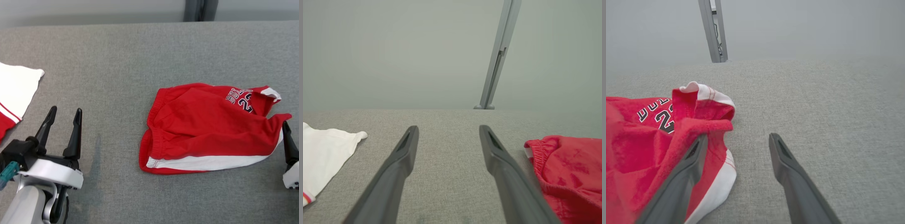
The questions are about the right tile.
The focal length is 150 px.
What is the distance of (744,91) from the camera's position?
233 mm

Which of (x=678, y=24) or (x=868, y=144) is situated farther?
(x=678, y=24)

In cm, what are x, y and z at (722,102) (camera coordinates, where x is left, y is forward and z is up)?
(3.1, 14.2, 0.9)

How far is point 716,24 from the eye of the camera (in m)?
0.543

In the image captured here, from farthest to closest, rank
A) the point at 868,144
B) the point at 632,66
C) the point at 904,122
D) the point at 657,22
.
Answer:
the point at 632,66 > the point at 657,22 > the point at 904,122 > the point at 868,144

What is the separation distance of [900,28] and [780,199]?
759 mm

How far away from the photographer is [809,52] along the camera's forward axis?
636 mm

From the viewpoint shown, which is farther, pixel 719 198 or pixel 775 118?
pixel 775 118

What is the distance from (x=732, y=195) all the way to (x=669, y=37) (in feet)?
2.011

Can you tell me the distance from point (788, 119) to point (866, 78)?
167 mm

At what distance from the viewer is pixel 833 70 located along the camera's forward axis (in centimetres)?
28.3

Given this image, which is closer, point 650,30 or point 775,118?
point 775,118

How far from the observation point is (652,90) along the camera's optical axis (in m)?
0.240

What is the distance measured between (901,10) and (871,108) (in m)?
0.575

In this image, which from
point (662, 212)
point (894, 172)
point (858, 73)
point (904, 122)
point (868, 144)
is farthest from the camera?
point (858, 73)

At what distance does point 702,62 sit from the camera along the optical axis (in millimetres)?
615

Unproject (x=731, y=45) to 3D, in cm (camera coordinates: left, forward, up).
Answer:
(9.4, 59.3, 25.0)

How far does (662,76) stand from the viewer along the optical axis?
0.285 meters

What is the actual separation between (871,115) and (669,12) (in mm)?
608

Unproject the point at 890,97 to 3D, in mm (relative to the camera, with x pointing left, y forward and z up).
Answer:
(-180, 226, 20)

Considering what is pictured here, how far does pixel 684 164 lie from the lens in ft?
0.238

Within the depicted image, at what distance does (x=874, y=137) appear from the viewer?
0.558 ft

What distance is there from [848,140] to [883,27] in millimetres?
626
